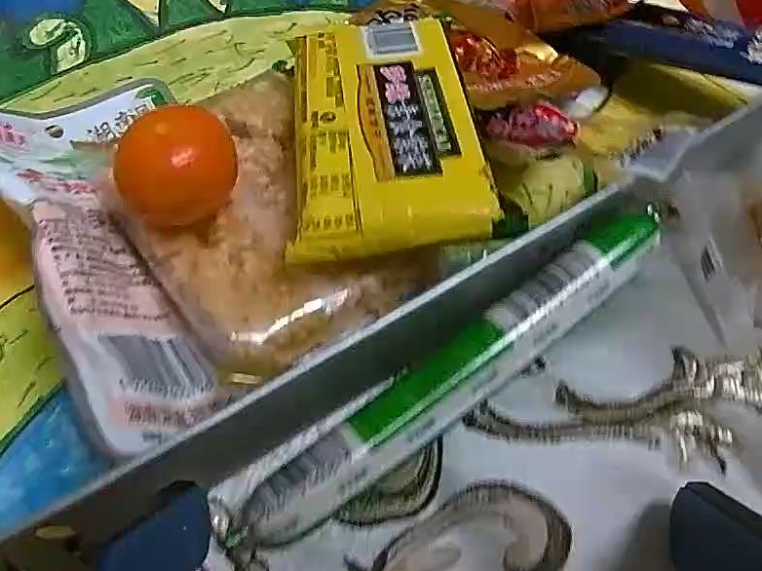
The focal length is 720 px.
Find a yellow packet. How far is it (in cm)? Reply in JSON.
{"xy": [395, 171], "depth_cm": 18.6}
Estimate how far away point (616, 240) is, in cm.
19.1
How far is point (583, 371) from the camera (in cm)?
18.2
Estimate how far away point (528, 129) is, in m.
0.216
